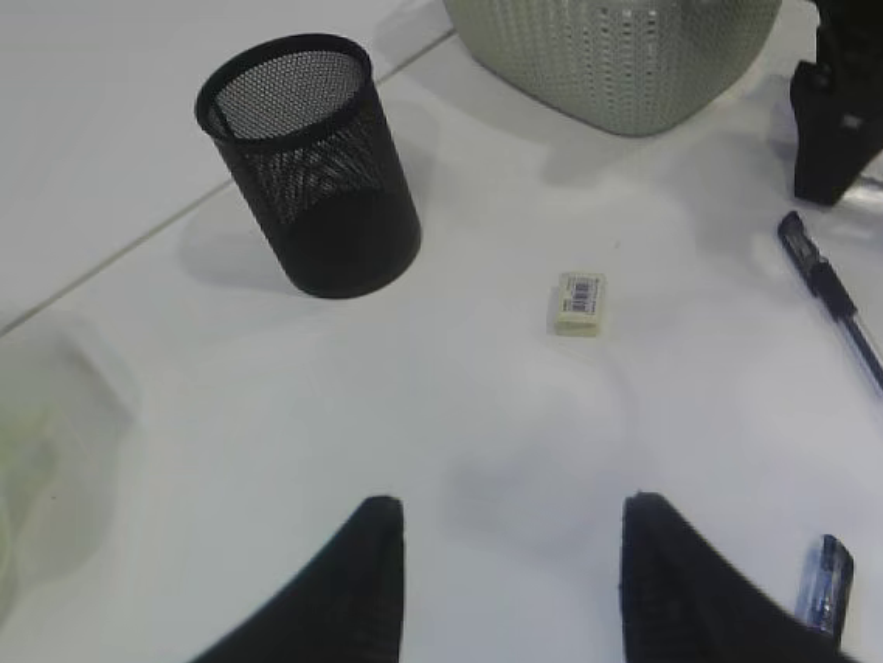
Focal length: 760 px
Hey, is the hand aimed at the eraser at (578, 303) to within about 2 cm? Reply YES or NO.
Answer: NO
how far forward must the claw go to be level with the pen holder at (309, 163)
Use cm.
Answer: 24.8
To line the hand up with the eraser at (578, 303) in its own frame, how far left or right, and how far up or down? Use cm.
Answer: 3.5 right, 4.0 down
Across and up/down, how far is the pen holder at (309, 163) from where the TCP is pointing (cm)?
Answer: 8.8 left, 2.6 up
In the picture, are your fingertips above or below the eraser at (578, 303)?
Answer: below
